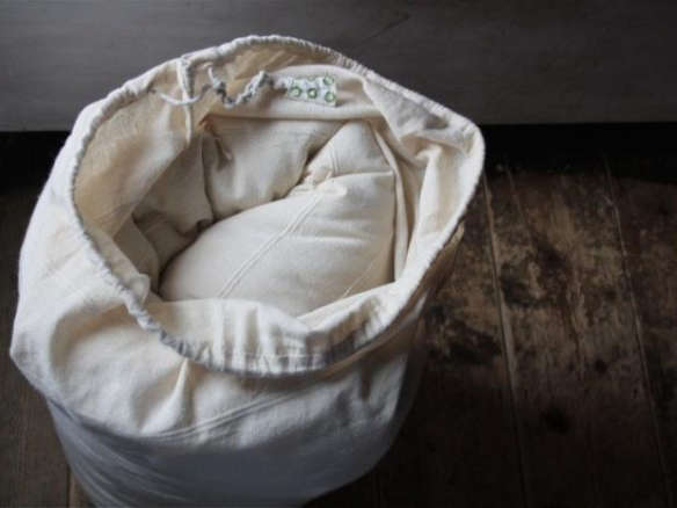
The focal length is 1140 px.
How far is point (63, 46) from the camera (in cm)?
143.7
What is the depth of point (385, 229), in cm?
129.1
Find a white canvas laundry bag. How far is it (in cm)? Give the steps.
Position in the image: (240, 273)
Edges: (91, 495), (376, 74)
Size in pixels = √((376 - 91)² + (495 - 74)²) = 508 px
Actual size ≈ 53.0 cm
Depth = focal length × actual size / size in pixels = 1140 × 53.0 / 508 = 118.9 cm
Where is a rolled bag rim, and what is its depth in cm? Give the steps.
Position in the image: (334, 331)
Edges: (77, 146), (424, 299)
Size in pixels = √((424 - 77)² + (299 - 146)²) = 379 px
Actual size ≈ 37.3 cm
Depth = focal length × actual size / size in pixels = 1140 × 37.3 / 379 = 112.2 cm
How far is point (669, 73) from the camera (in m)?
1.599
